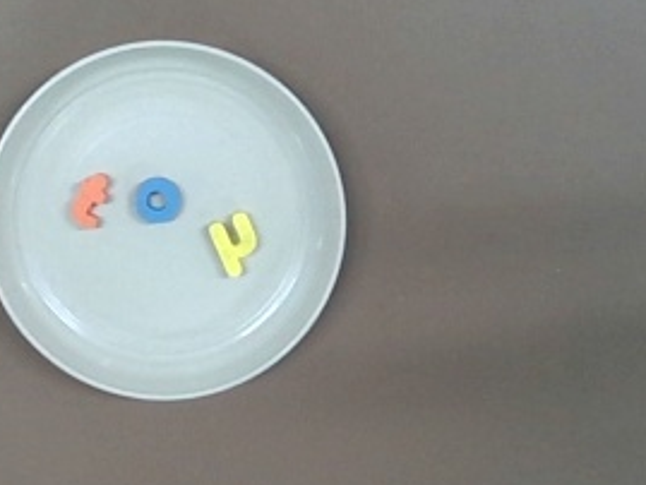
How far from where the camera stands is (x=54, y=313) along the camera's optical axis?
0.513 metres

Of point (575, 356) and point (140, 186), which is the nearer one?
point (140, 186)

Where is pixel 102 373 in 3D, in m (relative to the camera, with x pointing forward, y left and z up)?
(0.519, 0.127, -0.075)

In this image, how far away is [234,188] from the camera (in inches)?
20.48

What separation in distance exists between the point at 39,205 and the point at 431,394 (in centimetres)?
25.6

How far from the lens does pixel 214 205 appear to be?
52.1cm

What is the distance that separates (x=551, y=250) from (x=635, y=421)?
0.123 meters

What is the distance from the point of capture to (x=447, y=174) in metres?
0.542

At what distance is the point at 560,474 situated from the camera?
58.9 cm

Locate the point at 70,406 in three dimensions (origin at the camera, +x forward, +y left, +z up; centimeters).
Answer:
(53.4, 15.0, -9.8)

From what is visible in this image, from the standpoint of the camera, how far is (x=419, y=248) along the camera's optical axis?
548 mm

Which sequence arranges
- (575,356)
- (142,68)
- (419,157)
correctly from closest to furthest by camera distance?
1. (142,68)
2. (419,157)
3. (575,356)

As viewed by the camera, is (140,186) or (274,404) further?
(274,404)

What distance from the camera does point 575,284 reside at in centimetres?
56.7

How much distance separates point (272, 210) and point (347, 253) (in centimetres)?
5.2

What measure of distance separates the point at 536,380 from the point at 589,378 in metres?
0.032

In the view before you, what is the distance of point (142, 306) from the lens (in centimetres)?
52.6

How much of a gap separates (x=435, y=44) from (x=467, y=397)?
208 millimetres

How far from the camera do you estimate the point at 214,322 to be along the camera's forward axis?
534 mm

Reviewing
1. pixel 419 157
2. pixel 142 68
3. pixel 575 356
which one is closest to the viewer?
pixel 142 68

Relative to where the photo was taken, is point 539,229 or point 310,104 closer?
point 310,104

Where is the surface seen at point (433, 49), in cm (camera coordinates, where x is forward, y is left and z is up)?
(52.8, -5.9, 10.5)

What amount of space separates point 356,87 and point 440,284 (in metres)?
0.124
